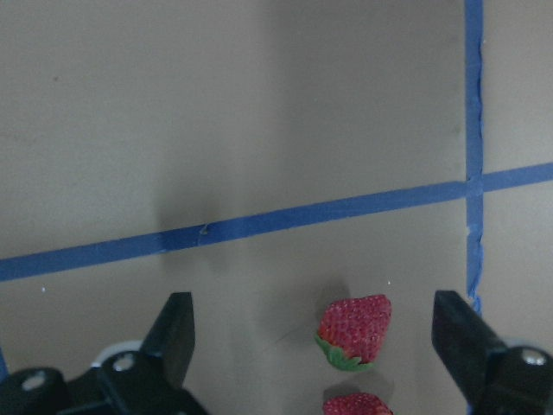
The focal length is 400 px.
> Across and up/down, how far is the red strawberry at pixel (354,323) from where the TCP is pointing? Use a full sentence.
Lining up the fingers on the red strawberry at pixel (354,323) means moving them 2.0 cm to the right and 1.8 cm down.
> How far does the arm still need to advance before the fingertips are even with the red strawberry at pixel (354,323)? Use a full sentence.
The gripper's remaining advance to be level with the red strawberry at pixel (354,323) is 2.0 cm.
